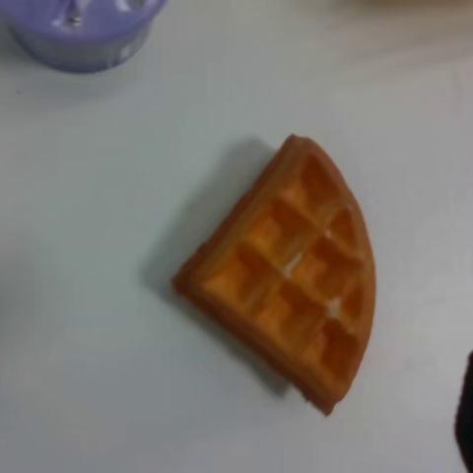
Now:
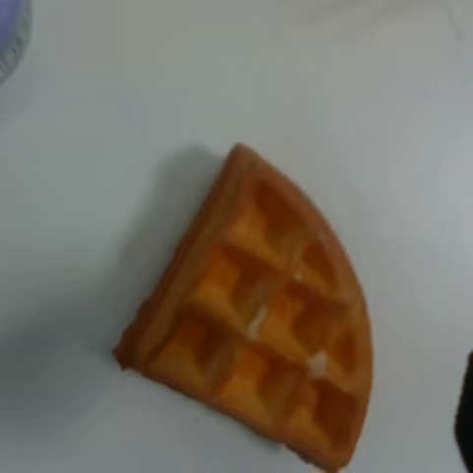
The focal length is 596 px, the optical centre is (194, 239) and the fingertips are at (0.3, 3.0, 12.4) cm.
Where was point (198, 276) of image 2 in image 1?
[252, 224]
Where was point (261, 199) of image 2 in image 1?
[306, 176]
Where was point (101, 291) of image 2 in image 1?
[163, 238]
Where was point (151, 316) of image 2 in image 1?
[209, 251]
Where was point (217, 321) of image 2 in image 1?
[263, 258]
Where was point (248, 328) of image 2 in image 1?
[285, 269]
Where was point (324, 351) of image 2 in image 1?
[339, 297]
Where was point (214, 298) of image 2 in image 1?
[260, 245]
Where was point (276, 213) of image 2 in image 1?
[315, 188]
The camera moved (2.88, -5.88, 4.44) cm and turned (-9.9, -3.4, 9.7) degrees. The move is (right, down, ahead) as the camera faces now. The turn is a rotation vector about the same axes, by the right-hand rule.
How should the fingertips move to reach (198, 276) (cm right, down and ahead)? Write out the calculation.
Same point in image 1: (252, 224)
Lens distortion: small
Corrected for the turn = (252, 224) rotated by (9.9, 3.4, -9.7) degrees = (277, 106)
Disparity in y = 106 - 276 = -170 px
Pixels from centre = 106 - 239 = -133 px
Depth = (focal length * move down - pixels from centre * move ahead) / disparity = (596 * (-5.88) - (-133) * 4.44) / (-170) = (-3504.48 - (-590.52)) / (-170) = -2913.96 / (-170) = 17.1 cm
Right of the camera = (x - centre x) * depth / focal length = (198 - 194) * 17.1 / 596 = 0.1 cm
Down from the camera = (y - centre y) * depth / focal length = (276 - 239) * 17.1 / 596 = 1.1 cm
From the fingertips = (right, down, depth) - fingertips = (0.1, 1.1, 17.1) - (0.3, 3.0, 12.4) = (-0.2, -1.9, 4.7) cm
Would closing now pinch that exact spot? no
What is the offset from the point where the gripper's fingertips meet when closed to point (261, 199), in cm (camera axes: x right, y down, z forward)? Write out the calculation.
Same point in image 1: (306, 176)
Lens distortion: small
Corrected for the turn = (306, 176) rotated by (9.9, 3.4, -9.7) degrees = (326, 45)
Disparity in y = 45 - 199 = -154 px
Pixels from centre = 45 - 239 = -194 px
Depth = (focal length * move down - pixels from centre * move ahead) / disparity = (596 * (-5.88) - (-194) * 4.44) / (-154) = (-3504.48 - (-861.36)) / (-154) = -2643.12 / (-154) = 17.2 cm
Right of the camera = (x - centre x) * depth / focal length = (261 - 194) * 17.2 / 596 = 1.9 cm
Down from the camera = (y - centre y) * depth / focal length = (199 - 239) * 17.2 / 596 = -1.2 cm
From the fingertips = (right, down, depth) - fingertips = (1.9, -1.2, 17.2) - (0.3, 3.0, 12.4) = (1.6, -4.2, 4.8) cm
Would closing now pinch that exact spot? no
